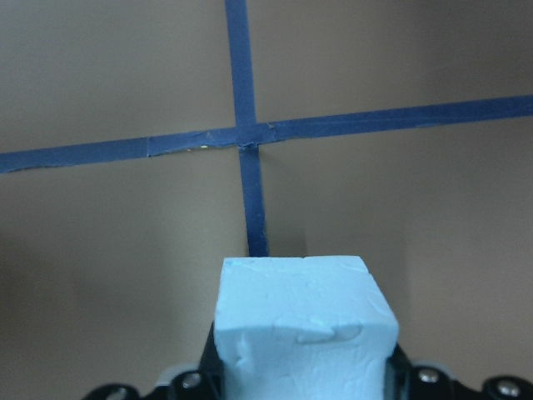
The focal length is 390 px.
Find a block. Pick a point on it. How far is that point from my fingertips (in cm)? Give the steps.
Where the fingertips would meet: pixel (296, 339), depth ≈ 16.0 cm
Block: pixel (306, 327), depth ≈ 12.8 cm
Ahead = object depth - fingertip depth = 12.8 - 16.0 = -3.2 cm
Right of the fingertips ≈ 0.1 cm
Down from the fingertips ≈ -1.6 cm
Straight-line distance = sqrt(ahead^2 + right^2 + down^2) = sqrt((-3.2)^2 + 0.1^2 + (-1.6)^2) = 3.6 cm
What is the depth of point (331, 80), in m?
0.19
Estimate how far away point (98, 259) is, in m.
0.20
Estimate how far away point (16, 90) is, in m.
0.19
